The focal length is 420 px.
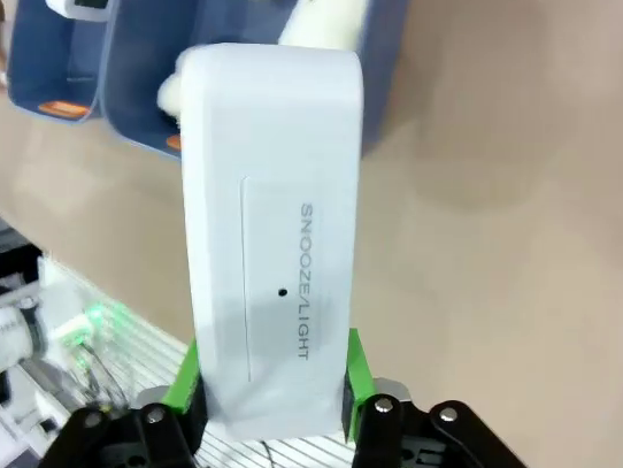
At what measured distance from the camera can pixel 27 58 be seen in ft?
1.178

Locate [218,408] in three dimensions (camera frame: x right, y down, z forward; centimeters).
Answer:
(-2.8, 5.4, 11.8)

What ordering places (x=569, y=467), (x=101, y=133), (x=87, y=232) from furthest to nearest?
1. (x=87, y=232)
2. (x=101, y=133)
3. (x=569, y=467)

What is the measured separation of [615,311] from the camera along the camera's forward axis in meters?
0.245

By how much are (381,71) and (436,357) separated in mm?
220

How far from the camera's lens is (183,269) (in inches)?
16.32

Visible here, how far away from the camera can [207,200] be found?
98 millimetres

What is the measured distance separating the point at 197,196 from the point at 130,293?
1.381 feet

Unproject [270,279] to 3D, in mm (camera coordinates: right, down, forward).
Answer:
(-11, 12, 107)

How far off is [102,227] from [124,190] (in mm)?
69

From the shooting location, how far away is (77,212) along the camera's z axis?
0.482 meters

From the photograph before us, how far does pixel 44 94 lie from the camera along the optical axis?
0.385 m

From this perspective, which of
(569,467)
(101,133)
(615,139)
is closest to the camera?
(615,139)

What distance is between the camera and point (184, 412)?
0.098 m

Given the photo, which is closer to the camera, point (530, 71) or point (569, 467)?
point (530, 71)

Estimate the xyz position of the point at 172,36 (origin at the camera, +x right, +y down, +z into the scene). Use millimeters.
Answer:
(-118, -170, 316)

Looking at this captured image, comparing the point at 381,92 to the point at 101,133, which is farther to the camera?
the point at 101,133

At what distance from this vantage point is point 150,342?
70.6cm

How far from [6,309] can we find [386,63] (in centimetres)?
79.2

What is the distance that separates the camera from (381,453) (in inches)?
3.30

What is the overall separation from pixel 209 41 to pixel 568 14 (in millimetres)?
286

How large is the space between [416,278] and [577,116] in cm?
16.9

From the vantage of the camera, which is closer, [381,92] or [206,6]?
[381,92]
